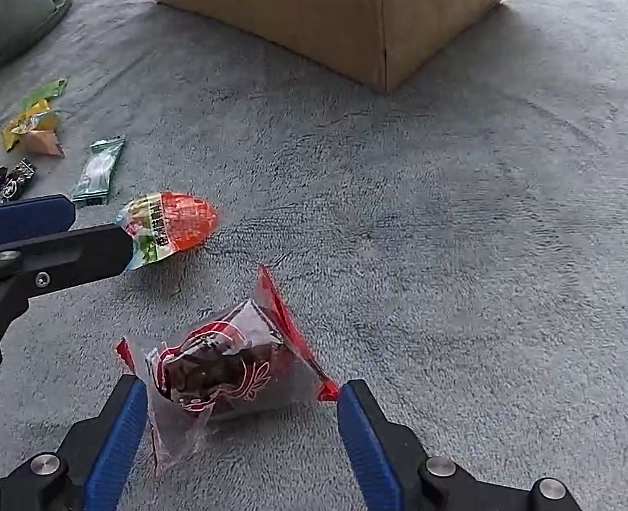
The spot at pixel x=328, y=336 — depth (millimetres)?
153 mm

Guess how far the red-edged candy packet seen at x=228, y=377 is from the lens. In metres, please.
0.119 m

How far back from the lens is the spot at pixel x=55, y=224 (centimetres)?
15.3 cm

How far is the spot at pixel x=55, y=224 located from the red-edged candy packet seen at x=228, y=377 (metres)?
0.107 m

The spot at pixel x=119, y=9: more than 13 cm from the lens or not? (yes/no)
yes

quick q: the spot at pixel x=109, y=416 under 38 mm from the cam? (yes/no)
no

